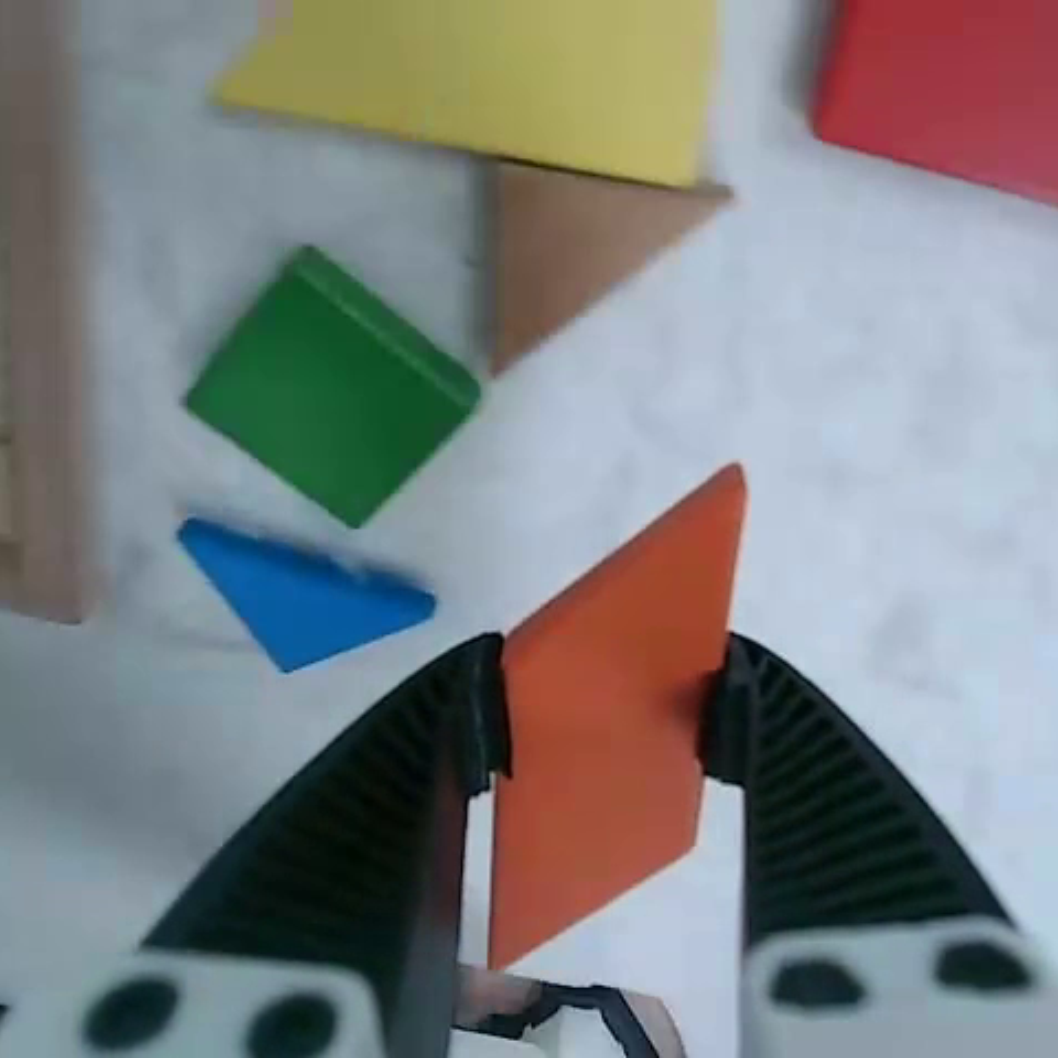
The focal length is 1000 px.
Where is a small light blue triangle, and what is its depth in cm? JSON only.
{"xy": [300, 589], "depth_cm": 18.5}
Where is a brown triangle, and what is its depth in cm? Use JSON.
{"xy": [569, 252], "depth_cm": 15.1}
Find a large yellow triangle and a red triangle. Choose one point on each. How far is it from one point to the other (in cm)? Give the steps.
Large yellow triangle: at (501, 80), depth ≈ 13.9 cm
Red triangle: at (1030, 98), depth ≈ 13.4 cm
Offset in the image plane ≈ 7.1 cm
Depth offset = 13.9 − 13.4 = 0.5 cm
Straight-line distance = √(offset in the image plane² + depth offset²) = √(7.1² + 0.5²) = 7.1 cm
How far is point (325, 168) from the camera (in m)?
0.154
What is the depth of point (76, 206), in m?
0.156
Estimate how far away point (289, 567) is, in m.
0.184
